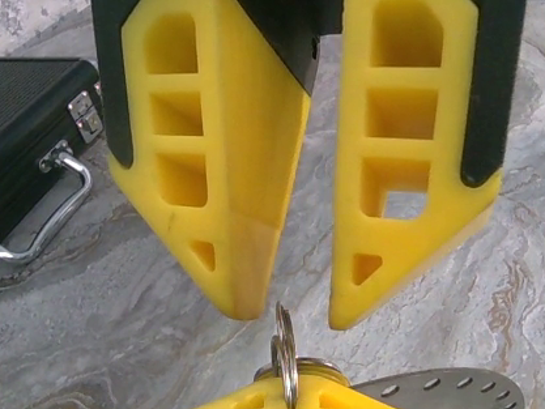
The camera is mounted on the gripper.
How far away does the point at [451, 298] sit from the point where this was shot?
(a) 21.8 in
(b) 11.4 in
(b)

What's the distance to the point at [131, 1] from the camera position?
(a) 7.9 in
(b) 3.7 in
(b)

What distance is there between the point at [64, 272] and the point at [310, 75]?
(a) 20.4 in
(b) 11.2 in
(b)

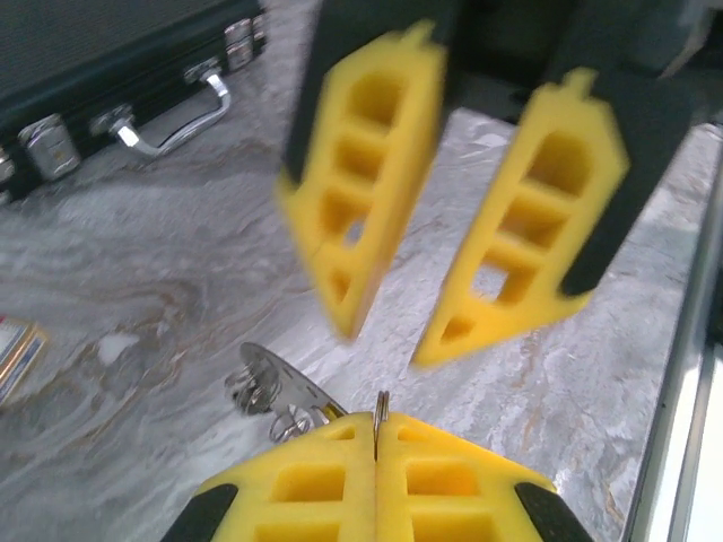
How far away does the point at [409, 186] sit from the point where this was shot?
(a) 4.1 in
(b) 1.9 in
(a)

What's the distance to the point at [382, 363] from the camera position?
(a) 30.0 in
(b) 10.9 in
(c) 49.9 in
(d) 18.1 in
(b)

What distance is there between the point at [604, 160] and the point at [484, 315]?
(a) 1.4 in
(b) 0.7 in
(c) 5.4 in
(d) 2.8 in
(a)

